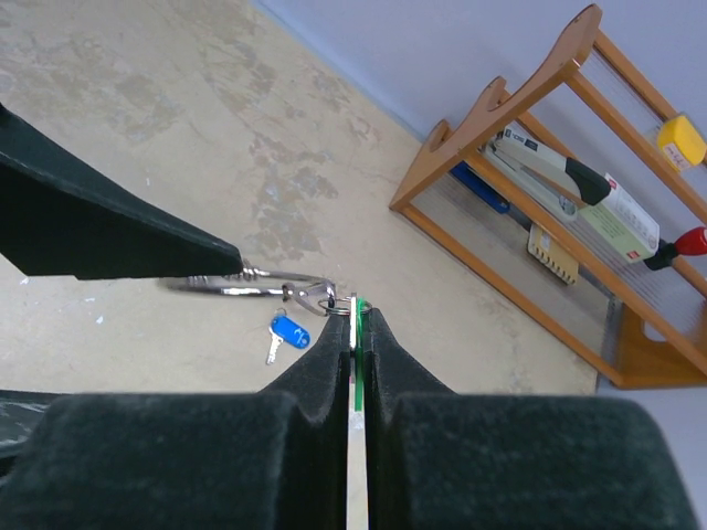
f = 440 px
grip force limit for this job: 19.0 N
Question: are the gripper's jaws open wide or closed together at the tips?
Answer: the jaws are closed together at the tips, pinching something.

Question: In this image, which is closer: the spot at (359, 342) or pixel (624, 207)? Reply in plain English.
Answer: When the spot at (359, 342) and pixel (624, 207) are compared by distance to the camera, the closer is the spot at (359, 342).

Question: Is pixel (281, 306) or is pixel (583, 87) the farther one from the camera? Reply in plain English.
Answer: Between pixel (281, 306) and pixel (583, 87), the one lying at greater depth is pixel (281, 306).

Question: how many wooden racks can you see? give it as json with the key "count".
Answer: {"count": 1}

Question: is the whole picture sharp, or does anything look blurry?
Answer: it's mostly clear, but the metal clip on the left is a bit blurry.

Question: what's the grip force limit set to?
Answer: the grip force limit is 19.0 N.

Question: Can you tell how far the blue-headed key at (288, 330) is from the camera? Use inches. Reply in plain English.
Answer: The z-distance from the camera to the blue-headed key at (288, 330) is 18.9 inches.

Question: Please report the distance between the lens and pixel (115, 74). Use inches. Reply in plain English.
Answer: In camera coordinates, pixel (115, 74) has a depth of 19.4 inches.

